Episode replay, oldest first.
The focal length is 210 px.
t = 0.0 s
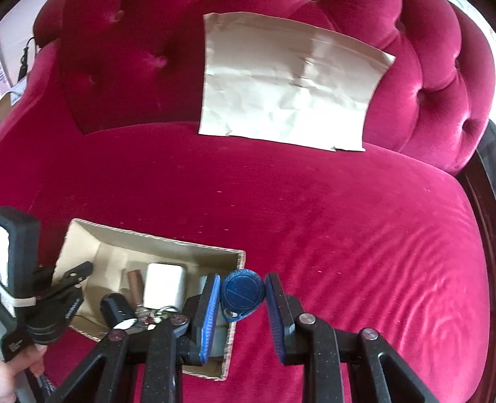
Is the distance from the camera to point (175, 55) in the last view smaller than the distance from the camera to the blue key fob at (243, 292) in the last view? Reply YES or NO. NO
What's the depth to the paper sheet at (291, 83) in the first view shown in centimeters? 32.2 centimetres
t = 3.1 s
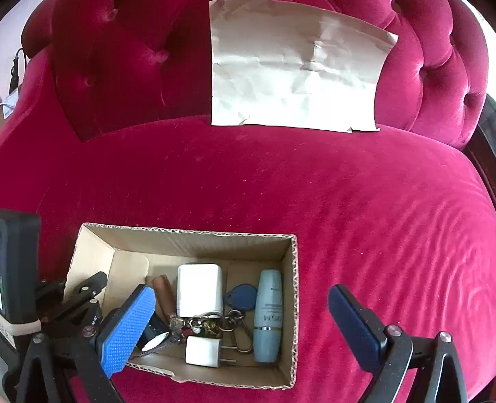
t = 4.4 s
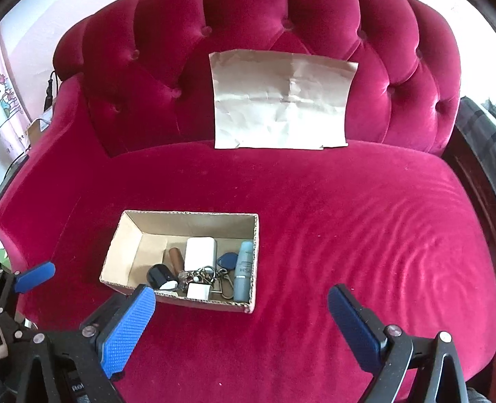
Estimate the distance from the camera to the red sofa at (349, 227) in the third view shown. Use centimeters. 31.7 centimetres
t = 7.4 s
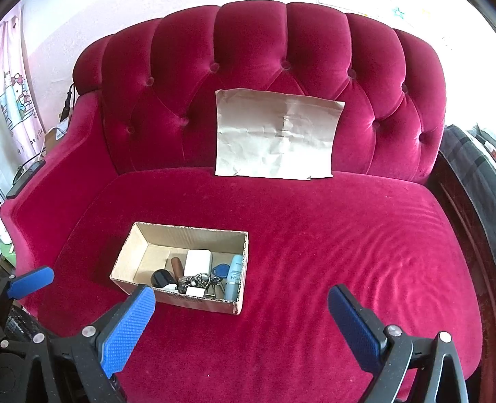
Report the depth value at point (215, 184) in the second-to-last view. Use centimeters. 39.6 centimetres
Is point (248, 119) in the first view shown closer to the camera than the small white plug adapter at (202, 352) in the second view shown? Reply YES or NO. NO
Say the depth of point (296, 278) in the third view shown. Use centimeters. 27.8 centimetres
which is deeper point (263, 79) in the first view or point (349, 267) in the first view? point (263, 79) in the first view
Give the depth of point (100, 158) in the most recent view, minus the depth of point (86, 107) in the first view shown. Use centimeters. 17.9 centimetres
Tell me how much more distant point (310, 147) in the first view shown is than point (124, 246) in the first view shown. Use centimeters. 12.5 centimetres
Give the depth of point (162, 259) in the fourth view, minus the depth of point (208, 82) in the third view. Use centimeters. -5.6 centimetres
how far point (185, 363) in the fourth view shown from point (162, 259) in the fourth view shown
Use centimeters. 19.5 centimetres
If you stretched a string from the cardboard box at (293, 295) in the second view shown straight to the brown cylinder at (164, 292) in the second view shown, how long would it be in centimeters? 12.6 centimetres
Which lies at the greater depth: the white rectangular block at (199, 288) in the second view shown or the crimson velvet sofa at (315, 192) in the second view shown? the crimson velvet sofa
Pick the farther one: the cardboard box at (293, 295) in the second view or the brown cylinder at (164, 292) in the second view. the brown cylinder
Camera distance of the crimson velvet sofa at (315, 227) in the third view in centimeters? 32.4 centimetres
